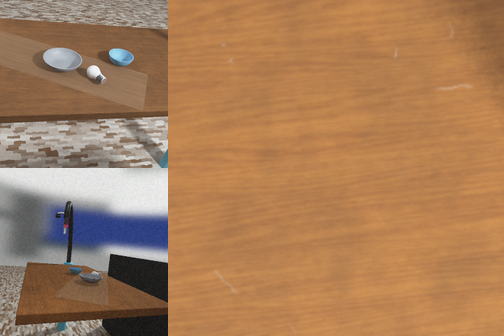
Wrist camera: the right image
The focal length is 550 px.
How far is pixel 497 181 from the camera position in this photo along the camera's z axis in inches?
16.90

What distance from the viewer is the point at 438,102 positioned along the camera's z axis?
42.2 cm

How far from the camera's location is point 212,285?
1.291ft

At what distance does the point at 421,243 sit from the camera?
0.42 m

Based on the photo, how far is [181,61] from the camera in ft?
1.29

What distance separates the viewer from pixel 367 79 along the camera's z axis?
414 millimetres

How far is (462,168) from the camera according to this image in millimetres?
425
